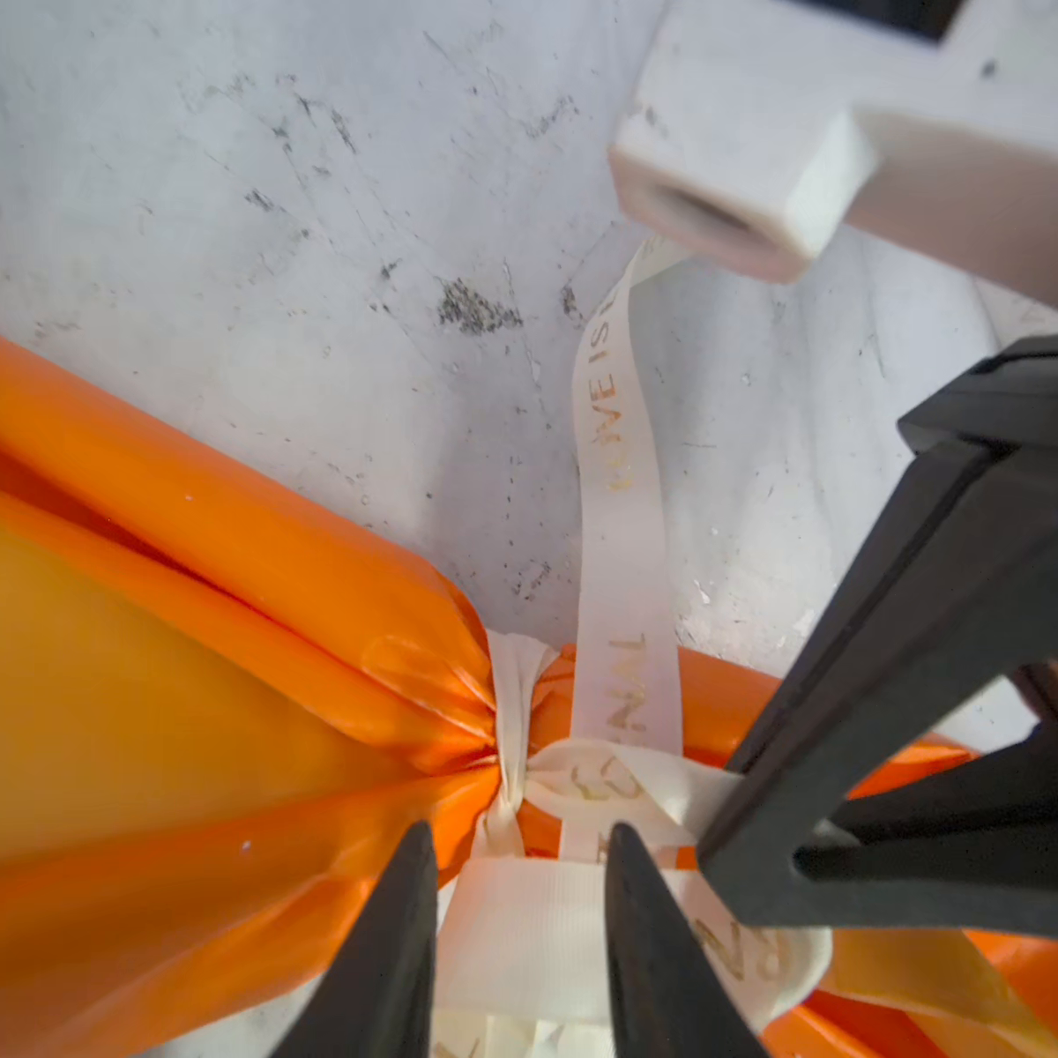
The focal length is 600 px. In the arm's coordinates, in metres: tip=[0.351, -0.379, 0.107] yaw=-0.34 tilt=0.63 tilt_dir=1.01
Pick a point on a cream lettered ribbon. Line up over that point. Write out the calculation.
Cream lettered ribbon: at (633, 755)
Spot straight below the gripper: (489, 784)
Error right in the picture: about 0.023 m
Error up in the picture: about 0.012 m
Picture right, in the arm's axes = (cos(yaw), sin(yaw)) = (cos(-0.34), sin(-0.34)) = (0.943, -0.333)
Picture up, in the arm's axes = (-sin(yaw), cos(yaw)) = (0.333, 0.943)
Move = error right * picture right + error up * picture up = 0.023 * (0.943, -0.333) + 0.012 * (0.333, 0.943) = (0.026, 0.004) m
Goal = tip + move = (0.351, -0.379) + (0.026, 0.004) = (0.377, -0.375) m
Length of the move = sqrt(0.026^2 + 0.004^2) = 0.026 m
Lined up before the move (within 0.02 m)? 0.026 >= 0.02, so no
